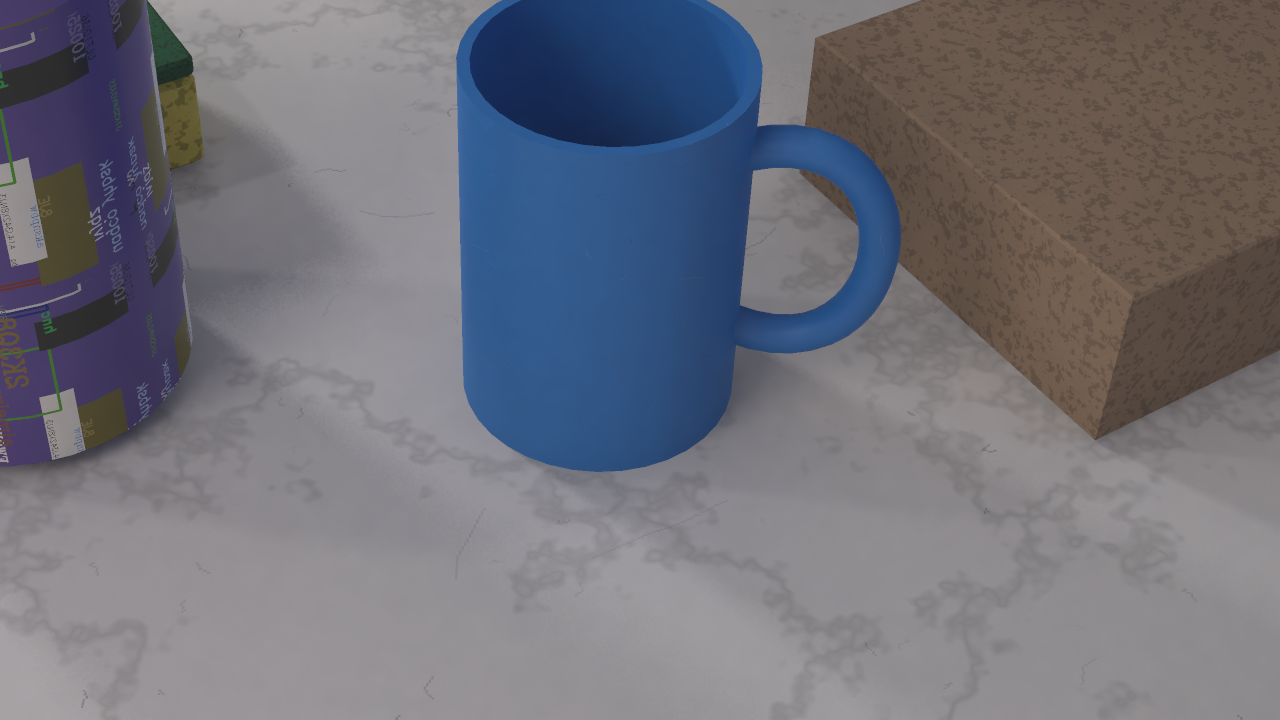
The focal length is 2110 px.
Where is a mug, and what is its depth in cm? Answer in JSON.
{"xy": [628, 232], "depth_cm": 46.9}
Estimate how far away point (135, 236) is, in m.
0.49
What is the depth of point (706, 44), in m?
0.50
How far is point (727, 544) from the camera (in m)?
0.51
